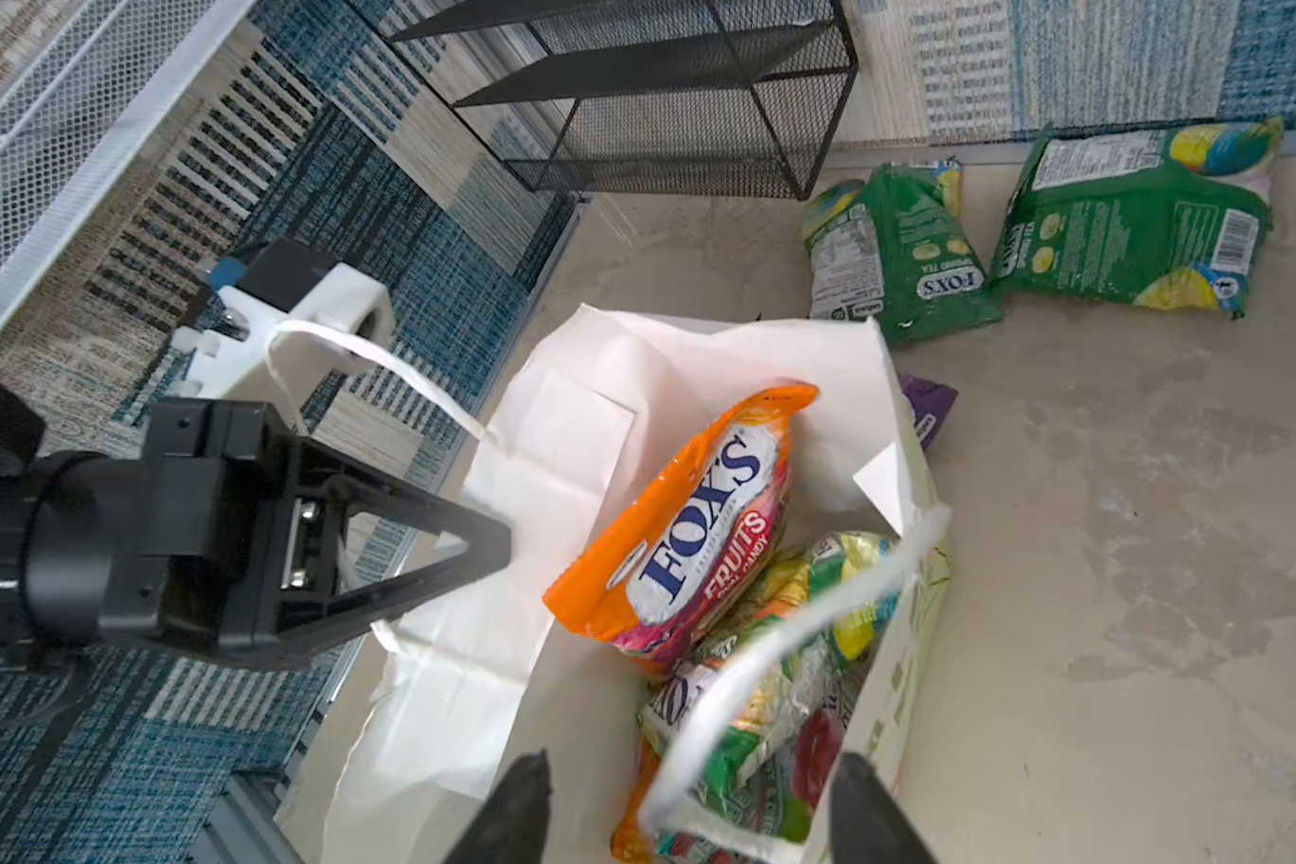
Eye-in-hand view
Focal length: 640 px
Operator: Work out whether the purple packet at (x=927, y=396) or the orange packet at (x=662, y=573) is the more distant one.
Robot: The purple packet.
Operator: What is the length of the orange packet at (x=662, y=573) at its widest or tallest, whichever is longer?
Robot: 109 mm.
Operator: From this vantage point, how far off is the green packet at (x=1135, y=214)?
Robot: 401 mm.
